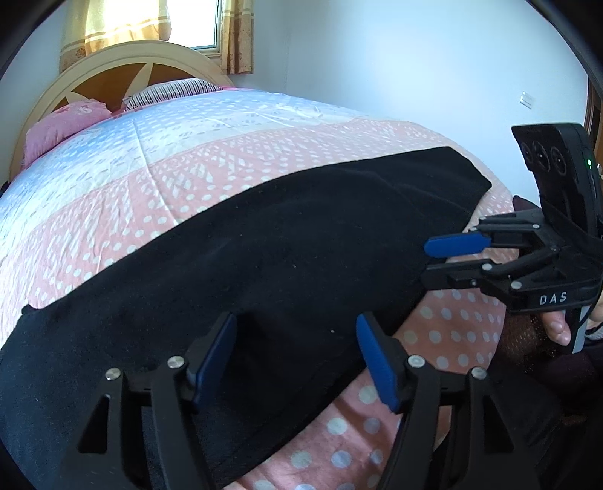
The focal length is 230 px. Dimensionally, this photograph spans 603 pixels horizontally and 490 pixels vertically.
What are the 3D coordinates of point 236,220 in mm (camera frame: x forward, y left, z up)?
(167, 43, 27)

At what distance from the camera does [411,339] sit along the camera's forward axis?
12.5cm

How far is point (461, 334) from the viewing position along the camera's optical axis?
12.7 centimetres

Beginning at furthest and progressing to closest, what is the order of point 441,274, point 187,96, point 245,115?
point 187,96, point 245,115, point 441,274

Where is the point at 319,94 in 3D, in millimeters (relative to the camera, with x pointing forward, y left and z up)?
(1618, -219, 1401)

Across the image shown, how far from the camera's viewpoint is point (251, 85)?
1.605 m

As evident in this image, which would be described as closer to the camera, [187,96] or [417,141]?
[417,141]

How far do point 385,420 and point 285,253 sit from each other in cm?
11.8

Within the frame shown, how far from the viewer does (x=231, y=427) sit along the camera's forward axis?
8.1 centimetres

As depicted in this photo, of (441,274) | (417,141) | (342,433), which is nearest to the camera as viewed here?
(342,433)

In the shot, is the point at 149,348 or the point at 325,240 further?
the point at 325,240

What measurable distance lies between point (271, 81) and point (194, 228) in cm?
224.0

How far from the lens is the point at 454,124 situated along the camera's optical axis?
0.945m

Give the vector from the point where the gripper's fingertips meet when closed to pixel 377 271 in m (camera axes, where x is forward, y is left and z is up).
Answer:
(0.018, -0.056, 0.025)

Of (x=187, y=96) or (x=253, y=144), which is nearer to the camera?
(x=253, y=144)

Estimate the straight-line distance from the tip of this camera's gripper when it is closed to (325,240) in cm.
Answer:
5.9

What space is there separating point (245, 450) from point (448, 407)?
11.5 centimetres

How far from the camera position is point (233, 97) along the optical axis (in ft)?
2.624

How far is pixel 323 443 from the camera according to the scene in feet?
0.275

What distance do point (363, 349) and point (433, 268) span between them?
0.262ft

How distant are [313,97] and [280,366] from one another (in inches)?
85.13

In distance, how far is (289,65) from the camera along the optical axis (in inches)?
64.73

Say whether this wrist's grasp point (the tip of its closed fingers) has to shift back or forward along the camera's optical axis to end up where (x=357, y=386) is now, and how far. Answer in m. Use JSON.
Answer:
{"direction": "back", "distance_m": 0.028}

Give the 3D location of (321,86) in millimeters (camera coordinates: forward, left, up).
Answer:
(1559, -232, 1451)

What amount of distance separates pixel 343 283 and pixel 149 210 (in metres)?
0.198

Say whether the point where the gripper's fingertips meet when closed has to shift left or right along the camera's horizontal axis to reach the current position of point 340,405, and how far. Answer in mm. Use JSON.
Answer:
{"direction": "right", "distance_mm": 23}

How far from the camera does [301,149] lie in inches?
11.85
